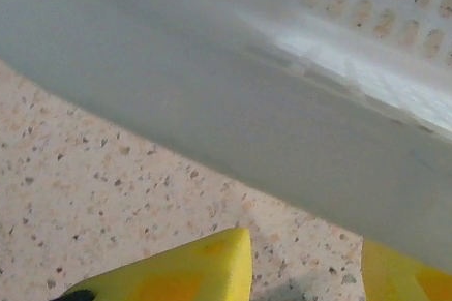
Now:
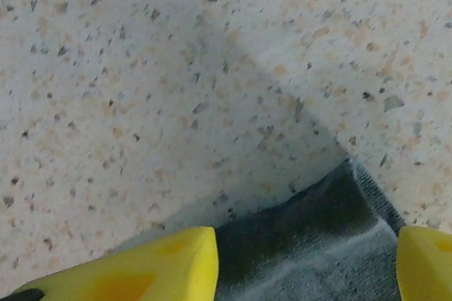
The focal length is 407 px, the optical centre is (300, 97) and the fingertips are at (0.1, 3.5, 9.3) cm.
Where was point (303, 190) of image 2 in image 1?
out of view
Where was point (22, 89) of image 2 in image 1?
[81, 203]
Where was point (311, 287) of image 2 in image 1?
out of view
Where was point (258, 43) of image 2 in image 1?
[263, 215]
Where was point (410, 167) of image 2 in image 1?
out of view
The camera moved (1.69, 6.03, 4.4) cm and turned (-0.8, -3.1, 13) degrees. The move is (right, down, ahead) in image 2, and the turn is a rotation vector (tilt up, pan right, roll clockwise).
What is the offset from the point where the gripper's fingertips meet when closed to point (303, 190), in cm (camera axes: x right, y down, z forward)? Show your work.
Same point in image 1: out of view, so can't triangulate
Depth by eye ≈ 11.4 cm
Right of the camera = (x − centre x) × depth ÷ focal length = (303 − 300) × 11.4 ÷ 407 = 0.1 cm
Down from the camera = (y − centre y) × depth ÷ focal length = (190 − 97) × 11.4 ÷ 407 = 2.6 cm
Offset = (right, down, depth) − fingertips = (0.1, 2.6, 11.4) − (0.1, 3.5, 9.3) = (0.0, -0.9, 2.1) cm
Is that point where the fingertips would close? no
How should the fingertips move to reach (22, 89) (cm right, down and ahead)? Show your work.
Same point in image 1: (81, 203)
Lens distortion: small
Without the rotation = (81, 203) rotated by (0.8, 3.1, -13) degrees = (137, 237)
Disparity in y = 237 − 89 = 148 px
Pixels from centre = 237 − 97 = 140 px
Depth = (focal length × move down − pixels from centre × move ahead) ÷ disparity = (407 × 6.03 − 140 × 4.4) ÷ 148 = (2454.21 − 616) ÷ 148 = 1838.21 ÷ 148 = 12.4 cm
Right of the camera = (x − centre x) × depth ÷ focal length = (22 − 300) × 12.4 ÷ 407 = -8.5 cm
Down from the camera = (y − centre y) × depth ÷ focal length = (89 − 97) × 12.4 ÷ 407 = -0.2 cm
Offset = (right, down, depth) − fingertips = (-8.5, -0.2, 12.4) − (0.1, 3.5, 9.3) = (-8.6, -3.7, 3.1) cm
Is that point where the fingertips would close? no
